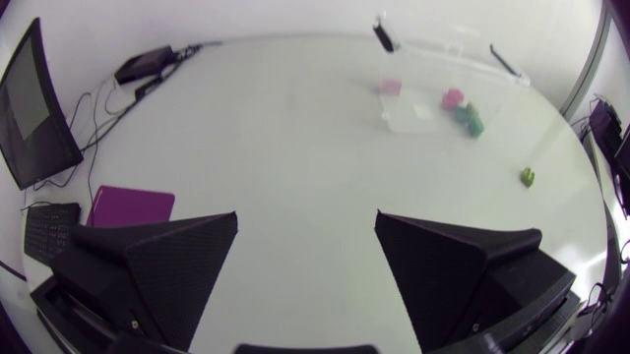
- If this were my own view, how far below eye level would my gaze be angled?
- 59°
